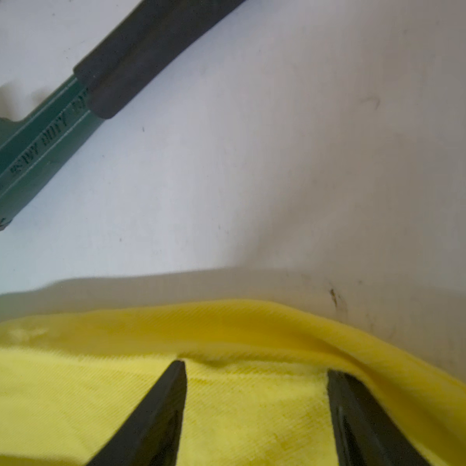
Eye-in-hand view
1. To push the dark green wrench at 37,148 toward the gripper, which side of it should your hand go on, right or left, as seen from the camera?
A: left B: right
A
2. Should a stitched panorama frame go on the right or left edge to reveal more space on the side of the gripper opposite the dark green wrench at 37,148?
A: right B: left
A
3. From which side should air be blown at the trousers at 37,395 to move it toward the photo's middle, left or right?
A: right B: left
B
